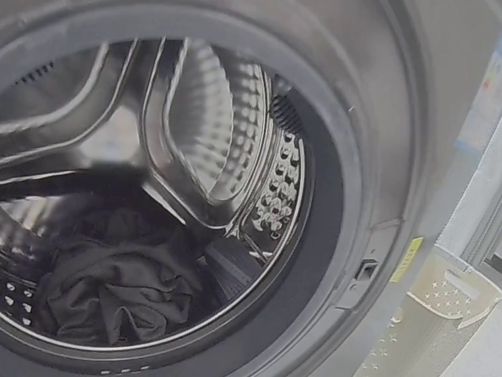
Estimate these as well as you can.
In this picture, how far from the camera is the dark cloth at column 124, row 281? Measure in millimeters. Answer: 350 millimeters.
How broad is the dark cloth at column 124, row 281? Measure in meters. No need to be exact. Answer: 0.18 meters.
